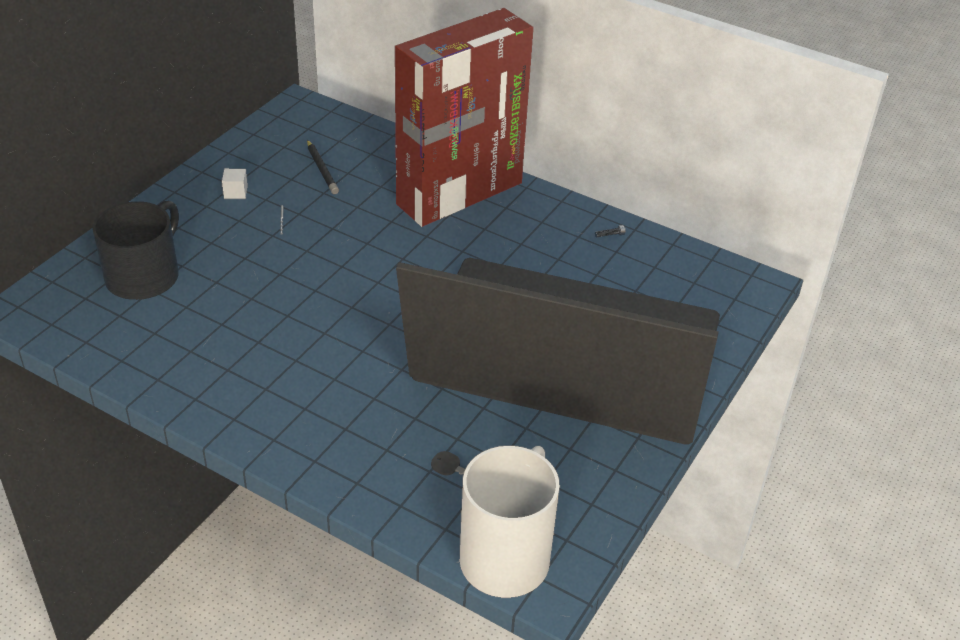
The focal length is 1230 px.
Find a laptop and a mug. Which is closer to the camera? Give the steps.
Laptop: at (559, 345), depth ≈ 120.6 cm
Mug: at (504, 542), depth ≈ 108.4 cm
Depths: 108.4 < 120.6
Closer to the camera: mug
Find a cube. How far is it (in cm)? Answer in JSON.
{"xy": [234, 183], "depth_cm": 155.4}
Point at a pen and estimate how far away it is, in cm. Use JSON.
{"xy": [322, 168], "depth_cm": 160.8}
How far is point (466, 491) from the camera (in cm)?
108.4
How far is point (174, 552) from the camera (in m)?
1.985
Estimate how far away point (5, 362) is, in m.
1.472
